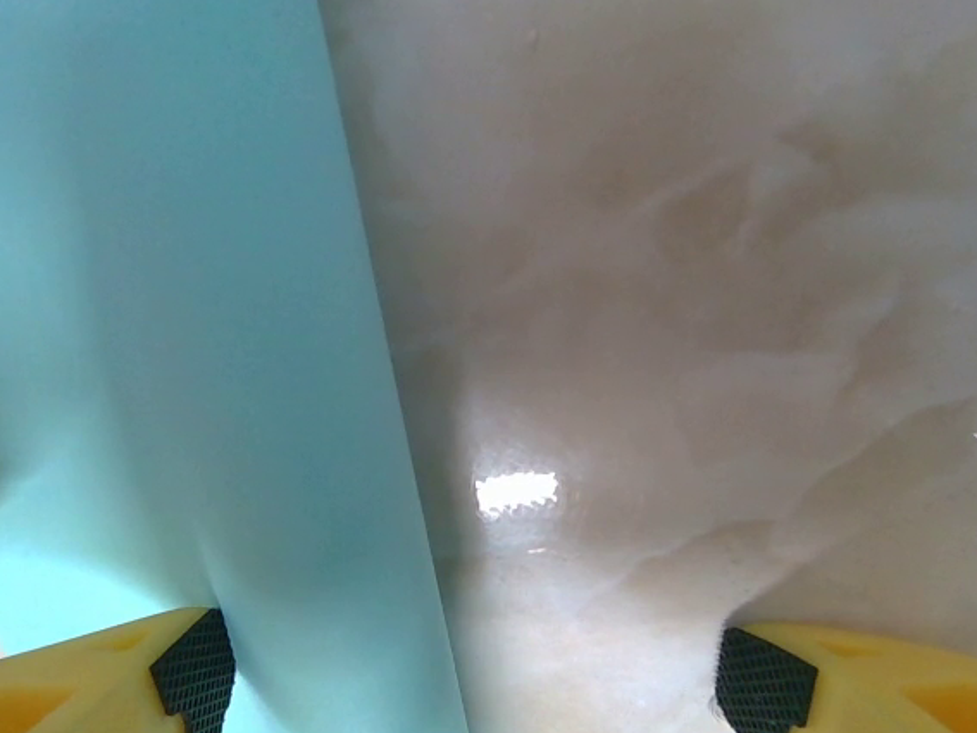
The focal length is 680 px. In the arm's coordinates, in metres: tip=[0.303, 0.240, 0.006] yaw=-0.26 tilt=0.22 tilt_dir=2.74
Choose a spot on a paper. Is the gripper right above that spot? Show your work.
Paper: at (138, 307)
Going straight down, the gripper lands at: (489, 631)
Gap right in the picture ~ -0.040 m
Gap up in the picture ~ 0.046 m
Picture right, in the arm's axes = (cos(yaw), sin(yaw)) = (cos(-0.26), sin(-0.26)) = (0.966, -0.257)
Picture up, in the arm's axes = (-sin(yaw), cos(yaw)) = (0.257, 0.966)
Move = gap right * picture right + gap up * picture up = -0.040 * (0.966, -0.257) + 0.046 * (0.257, 0.966) = (-0.027, 0.055) m
Goal = tip + move = (0.303, 0.240) + (-0.027, 0.055) = (0.276, 0.295) m
Length of the move = sqrt((-0.027)**2 + 0.055**2) = 0.061 m
Lined up (within 0.02 m)? 0.061 >= 0.02, so no
